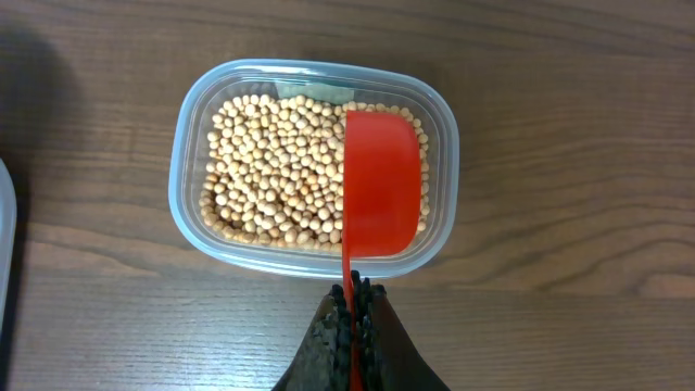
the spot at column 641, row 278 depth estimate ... 11 in.
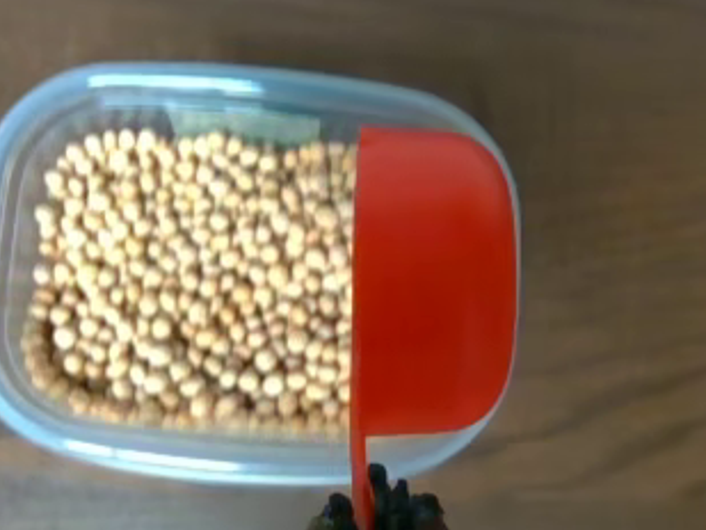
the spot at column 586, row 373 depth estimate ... 11 in.
